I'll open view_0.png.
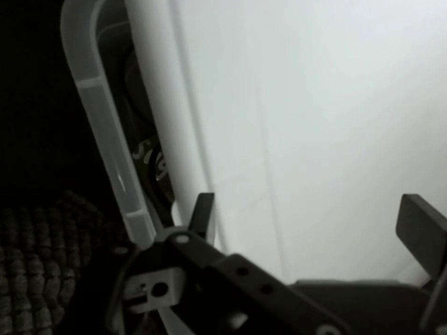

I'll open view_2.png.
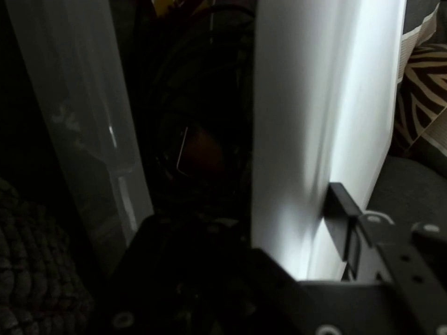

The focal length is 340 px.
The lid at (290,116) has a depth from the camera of 12.8cm.
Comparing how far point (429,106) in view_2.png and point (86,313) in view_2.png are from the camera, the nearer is point (86,313) in view_2.png.
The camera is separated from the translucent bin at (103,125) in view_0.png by 17.8cm.
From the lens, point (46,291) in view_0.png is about 22.7cm away.
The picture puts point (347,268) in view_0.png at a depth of 29.6cm.
